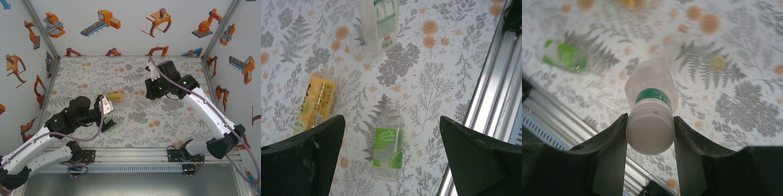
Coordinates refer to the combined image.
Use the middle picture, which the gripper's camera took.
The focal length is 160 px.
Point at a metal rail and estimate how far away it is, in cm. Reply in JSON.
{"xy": [493, 102], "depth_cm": 34.3}
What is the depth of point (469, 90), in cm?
35.6
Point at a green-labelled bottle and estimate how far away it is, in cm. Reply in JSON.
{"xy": [388, 141], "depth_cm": 30.4}
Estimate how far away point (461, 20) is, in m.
0.39
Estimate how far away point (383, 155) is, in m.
0.30
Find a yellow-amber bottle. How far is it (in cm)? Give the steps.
Pixel: (316, 100)
Edge pixels: (304, 97), (331, 106)
Apparent size = √((331 - 304)² + (106 - 97)²) = 28 px
Physical size ≈ 6.1 cm
Distance = focal length · physical size / apparent size = 160 · 6.1 / 28 = 34.9 cm
